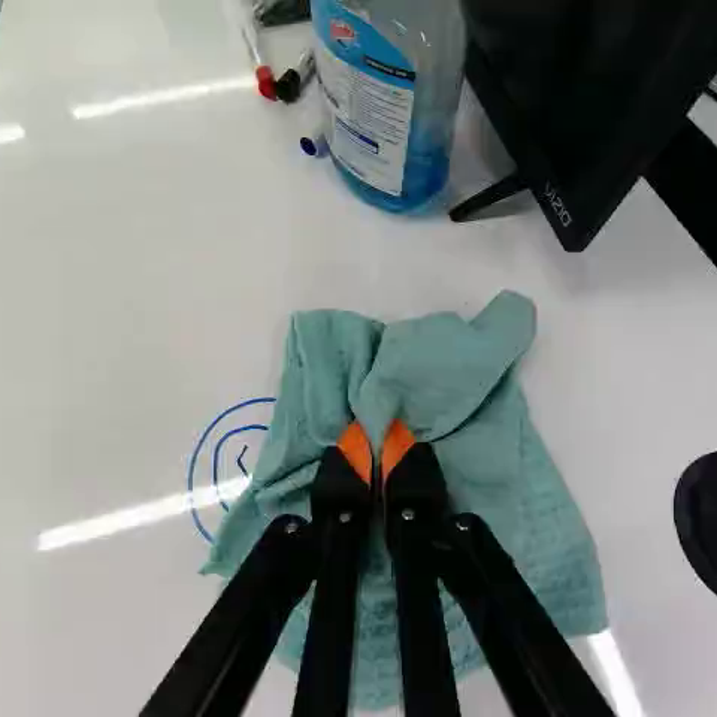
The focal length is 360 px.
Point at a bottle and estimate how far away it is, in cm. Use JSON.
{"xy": [387, 53], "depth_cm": 19.3}
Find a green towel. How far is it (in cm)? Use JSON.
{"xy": [435, 372], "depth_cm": 21.1}
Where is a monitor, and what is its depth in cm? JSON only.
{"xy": [587, 85], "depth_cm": 17.9}
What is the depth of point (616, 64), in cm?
16.1
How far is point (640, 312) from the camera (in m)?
0.25
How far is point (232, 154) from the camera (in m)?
0.32
